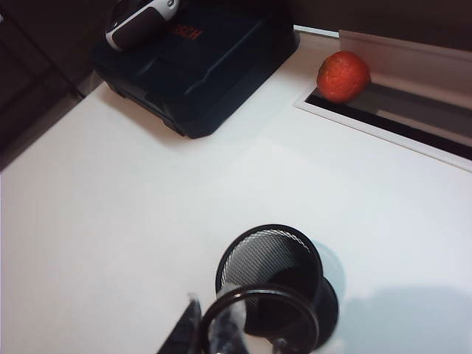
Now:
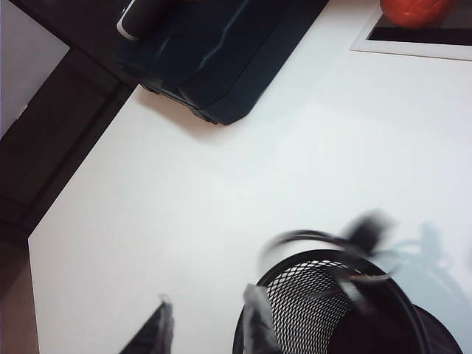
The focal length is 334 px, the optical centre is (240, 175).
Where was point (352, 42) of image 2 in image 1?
[294, 101]
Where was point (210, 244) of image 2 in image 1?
[171, 228]
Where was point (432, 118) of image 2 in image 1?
[336, 163]
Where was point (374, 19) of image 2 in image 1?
[310, 89]
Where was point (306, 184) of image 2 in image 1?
[252, 192]
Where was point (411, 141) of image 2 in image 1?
[323, 175]
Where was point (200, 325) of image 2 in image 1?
[160, 285]
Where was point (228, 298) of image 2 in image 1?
[185, 266]
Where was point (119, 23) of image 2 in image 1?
[110, 34]
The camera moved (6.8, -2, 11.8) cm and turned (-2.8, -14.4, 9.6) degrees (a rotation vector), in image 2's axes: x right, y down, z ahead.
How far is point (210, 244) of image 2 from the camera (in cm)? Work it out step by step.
Same point in image 1: (171, 228)
Lens distortion: small
With the camera's turn undone = (171, 228) rotated by (2.8, 14.4, -9.6) degrees = (264, 214)
Shift in x = 264 - 210 = 54 px
Pixels from centre = 264 - 240 = 24 px
Depth = (focal length * move right - pixels from centre * move ahead) / shift = (334 * 6.8 - 24 * 11.8) / 54 = (2271.2 - 283.2) / 54 = 1988 / 54 = 36.8 cm
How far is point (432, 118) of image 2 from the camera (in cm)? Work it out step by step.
Same point in image 1: (336, 163)
Lens distortion: small
With the camera's turn undone = (336, 163) rotated by (2.8, 14.4, -9.6) degrees = (431, 119)
Shift in x = 431 - 432 = -1 px, too small to triangulate
Depth by eye ~ 27.3 cm
